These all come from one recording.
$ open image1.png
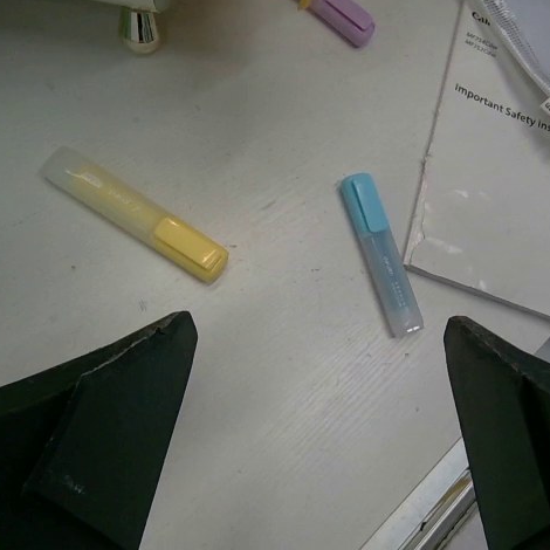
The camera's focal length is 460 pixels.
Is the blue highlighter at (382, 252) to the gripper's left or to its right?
In this image, the blue highlighter at (382, 252) sits on the gripper's right.
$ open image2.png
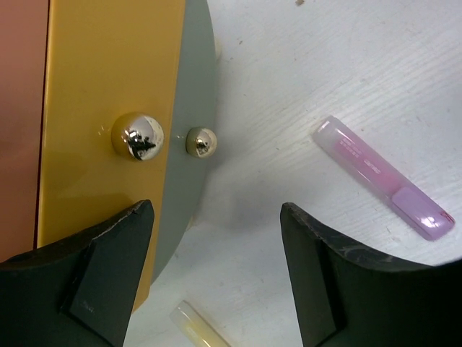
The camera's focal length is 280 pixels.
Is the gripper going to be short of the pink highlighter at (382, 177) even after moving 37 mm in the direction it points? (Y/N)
Y
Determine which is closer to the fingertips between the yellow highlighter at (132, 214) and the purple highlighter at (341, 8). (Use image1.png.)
Of the yellow highlighter at (132, 214) and the purple highlighter at (341, 8), the fingers are closer to the yellow highlighter.
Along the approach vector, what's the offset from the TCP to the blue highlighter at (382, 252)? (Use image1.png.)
The approach depth from the fingertips to the blue highlighter at (382, 252) is about 130 mm.
